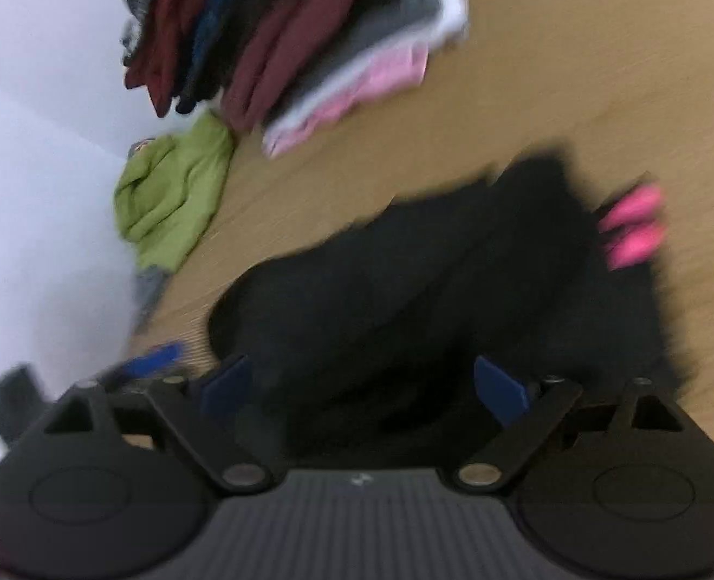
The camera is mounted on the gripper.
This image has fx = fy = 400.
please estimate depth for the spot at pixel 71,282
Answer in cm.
About 84.5 centimeters.

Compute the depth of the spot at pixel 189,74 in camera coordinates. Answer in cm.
About 40.6 centimeters from the camera.

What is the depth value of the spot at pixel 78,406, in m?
0.078 meters.

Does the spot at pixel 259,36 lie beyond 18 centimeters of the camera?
Yep

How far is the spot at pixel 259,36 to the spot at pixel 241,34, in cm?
Roughly 2.5 centimeters.

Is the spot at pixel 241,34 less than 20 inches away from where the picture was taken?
Yep

